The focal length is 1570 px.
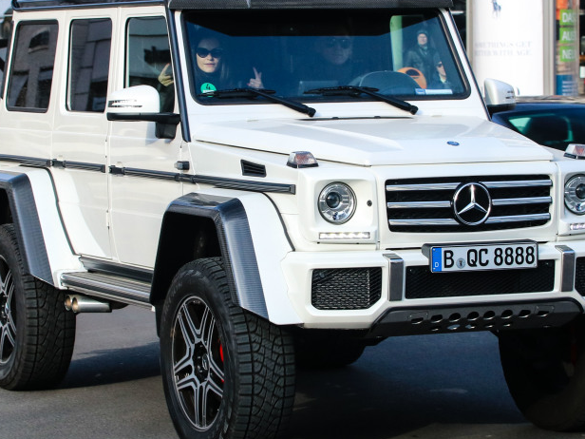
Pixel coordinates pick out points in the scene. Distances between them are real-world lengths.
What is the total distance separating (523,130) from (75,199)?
16.7 feet

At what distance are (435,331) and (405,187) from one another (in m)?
0.61

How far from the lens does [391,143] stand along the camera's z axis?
21.8ft

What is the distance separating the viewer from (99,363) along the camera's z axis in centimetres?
984

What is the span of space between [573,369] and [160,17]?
2606 millimetres

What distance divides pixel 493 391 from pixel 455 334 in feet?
7.87

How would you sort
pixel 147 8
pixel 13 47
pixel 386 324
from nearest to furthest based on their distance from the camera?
pixel 386 324, pixel 147 8, pixel 13 47

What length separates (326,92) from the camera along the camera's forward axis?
7.59 meters

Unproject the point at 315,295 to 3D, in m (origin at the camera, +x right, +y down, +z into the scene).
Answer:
(0.09, 0.30, 6.34)

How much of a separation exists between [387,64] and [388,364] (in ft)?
8.02

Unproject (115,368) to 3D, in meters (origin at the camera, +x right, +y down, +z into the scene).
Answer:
(-1.09, 0.91, 9.66)

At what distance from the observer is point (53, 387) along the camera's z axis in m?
8.91

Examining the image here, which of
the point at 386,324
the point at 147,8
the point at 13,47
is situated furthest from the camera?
the point at 13,47

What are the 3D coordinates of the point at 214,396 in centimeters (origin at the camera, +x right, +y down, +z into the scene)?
(-34, 77, 690)

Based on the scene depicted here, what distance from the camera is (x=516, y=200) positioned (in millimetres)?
6591

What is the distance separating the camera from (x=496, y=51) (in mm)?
19999

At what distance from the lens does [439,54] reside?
7970 millimetres

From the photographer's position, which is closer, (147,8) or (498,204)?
(498,204)

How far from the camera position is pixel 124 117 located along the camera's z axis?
23.9 feet

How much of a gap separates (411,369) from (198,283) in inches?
116

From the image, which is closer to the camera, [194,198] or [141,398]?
[194,198]

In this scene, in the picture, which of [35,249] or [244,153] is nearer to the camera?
[244,153]

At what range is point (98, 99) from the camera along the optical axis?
8265 millimetres
